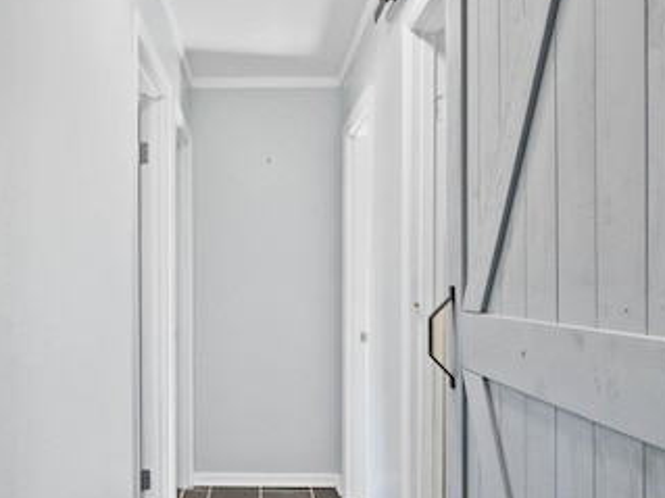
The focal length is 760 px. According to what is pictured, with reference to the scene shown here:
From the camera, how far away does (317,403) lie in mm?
4644

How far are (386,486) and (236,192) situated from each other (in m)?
2.24

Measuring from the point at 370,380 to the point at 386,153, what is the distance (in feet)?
3.75

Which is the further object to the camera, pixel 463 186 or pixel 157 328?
pixel 157 328

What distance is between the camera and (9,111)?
50.5 inches

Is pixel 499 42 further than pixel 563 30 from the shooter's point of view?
Yes

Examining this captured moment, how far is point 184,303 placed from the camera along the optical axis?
439cm

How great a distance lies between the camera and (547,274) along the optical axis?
1.04 meters

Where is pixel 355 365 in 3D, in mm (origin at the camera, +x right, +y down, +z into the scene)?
(133, 675, 4365)

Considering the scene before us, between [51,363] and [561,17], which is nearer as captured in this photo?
[561,17]

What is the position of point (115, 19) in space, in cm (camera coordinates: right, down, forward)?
(-63, -67, 223)

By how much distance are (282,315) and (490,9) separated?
11.6ft

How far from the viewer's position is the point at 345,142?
4.51 meters

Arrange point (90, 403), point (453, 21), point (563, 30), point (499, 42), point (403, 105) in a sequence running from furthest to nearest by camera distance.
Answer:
point (403, 105), point (90, 403), point (453, 21), point (499, 42), point (563, 30)

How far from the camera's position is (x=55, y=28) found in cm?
158

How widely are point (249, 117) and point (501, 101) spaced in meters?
3.62

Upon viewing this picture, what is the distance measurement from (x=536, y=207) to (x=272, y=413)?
3.77m

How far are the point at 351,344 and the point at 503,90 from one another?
3.29m

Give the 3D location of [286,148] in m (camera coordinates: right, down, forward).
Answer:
(-0.28, -0.61, 4.69)

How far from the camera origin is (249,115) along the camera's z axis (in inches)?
185

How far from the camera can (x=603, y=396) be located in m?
0.86

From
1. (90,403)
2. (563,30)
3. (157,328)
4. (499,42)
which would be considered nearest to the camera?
(563,30)

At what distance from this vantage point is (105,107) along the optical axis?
6.92 ft
